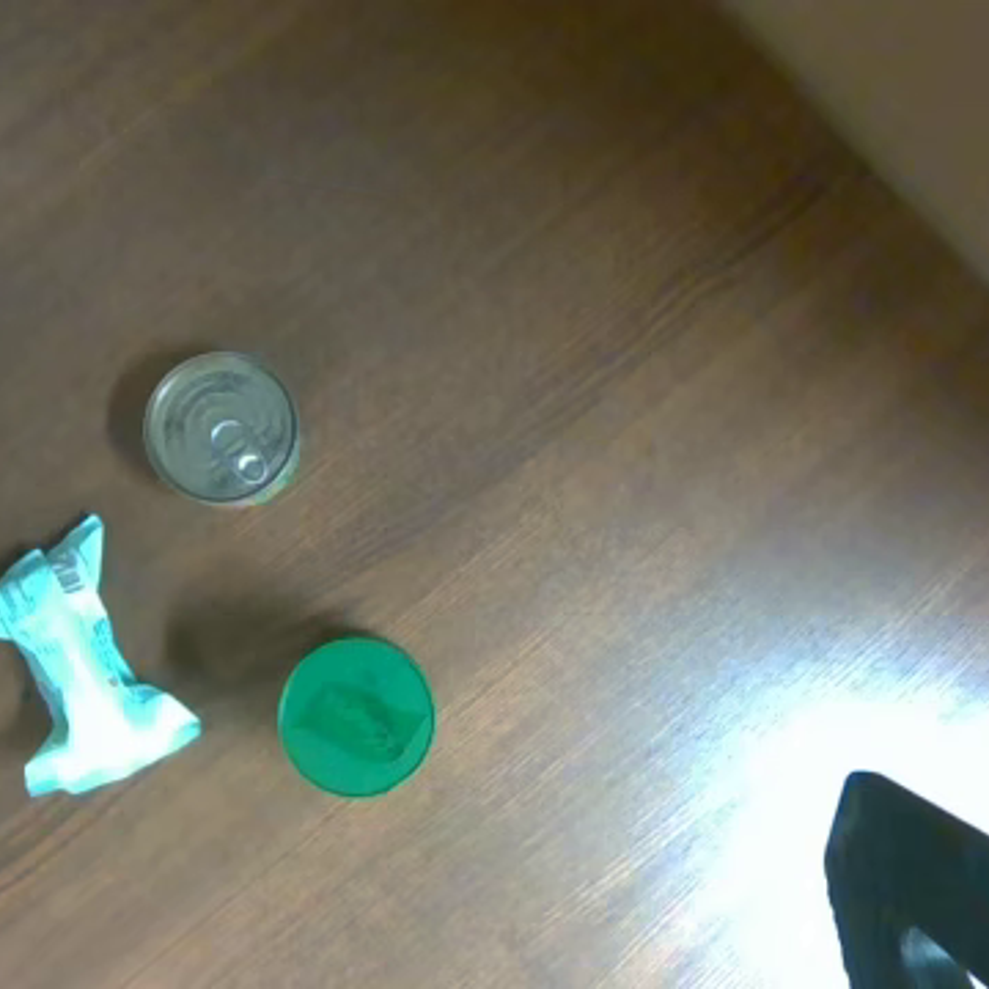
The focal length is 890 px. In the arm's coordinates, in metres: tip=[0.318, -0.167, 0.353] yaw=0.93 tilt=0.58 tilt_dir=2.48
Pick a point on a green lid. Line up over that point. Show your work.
Green lid: pixel (361, 710)
Spot straight below the gripper: (371, 679)
Gap right in the image ≈ -0.003 m
Gap up in the image ≈ -0.012 m
Image right, in the arm's axes = (cos(yaw), sin(yaw)) = (cos(0.93), sin(0.93)) = (0.598, 0.802)
Image up, in the arm's axes = (-sin(yaw), cos(yaw)) = (-0.802, 0.598)
Move = gap right × image right + gap up × image up = -0.003 × (0.598, 0.802) + (-0.012) × (-0.802, 0.598) = (0.008, -0.010) m
Target = tip + move = (0.318, -0.167) + (0.008, -0.010) = (0.326, -0.177) m
Length of the move = √(0.008² + (-0.010)²) = 0.013 m
Lined up to begin with (within 0.02 m)? 0.013 < 0.02, so yes
